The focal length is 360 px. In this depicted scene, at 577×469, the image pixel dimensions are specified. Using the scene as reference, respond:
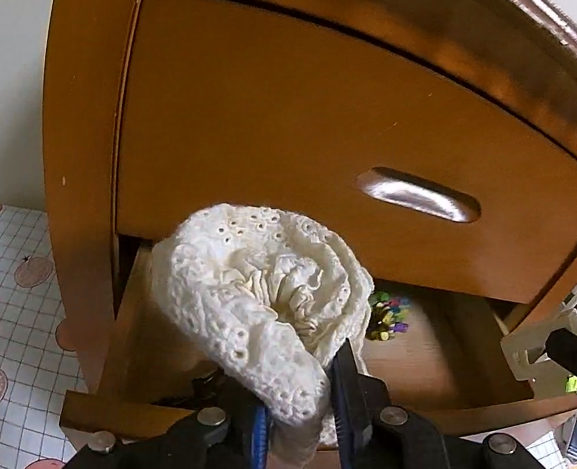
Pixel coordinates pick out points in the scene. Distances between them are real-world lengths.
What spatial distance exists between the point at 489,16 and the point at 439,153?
0.287 ft

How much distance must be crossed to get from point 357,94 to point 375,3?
0.160 feet

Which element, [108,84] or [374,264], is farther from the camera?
[374,264]

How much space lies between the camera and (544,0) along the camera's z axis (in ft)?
0.359

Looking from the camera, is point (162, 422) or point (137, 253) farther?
point (137, 253)

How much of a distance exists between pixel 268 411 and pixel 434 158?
6.64 inches

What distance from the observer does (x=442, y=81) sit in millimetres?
166

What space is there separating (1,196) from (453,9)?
747 mm

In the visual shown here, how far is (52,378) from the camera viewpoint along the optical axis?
346mm

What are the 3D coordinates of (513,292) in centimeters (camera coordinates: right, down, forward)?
(20.7, 5.1, 28.1)

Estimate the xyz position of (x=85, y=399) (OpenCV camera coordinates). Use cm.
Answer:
(-8.9, 7.0, 12.6)

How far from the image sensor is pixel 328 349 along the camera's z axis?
10.6cm

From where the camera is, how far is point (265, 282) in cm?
11.3

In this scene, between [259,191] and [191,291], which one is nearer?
[191,291]

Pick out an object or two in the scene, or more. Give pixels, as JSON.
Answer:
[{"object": "cream eyelet-lace scrunchie", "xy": [261, 300]}]

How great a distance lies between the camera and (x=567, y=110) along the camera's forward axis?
0.563ft

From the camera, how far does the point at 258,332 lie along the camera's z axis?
0.294 feet

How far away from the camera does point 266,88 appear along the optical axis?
0.539 ft
